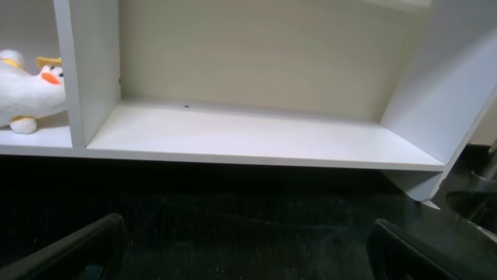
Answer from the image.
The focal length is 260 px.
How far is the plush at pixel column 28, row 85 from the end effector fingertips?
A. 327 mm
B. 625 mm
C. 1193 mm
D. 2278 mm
A.
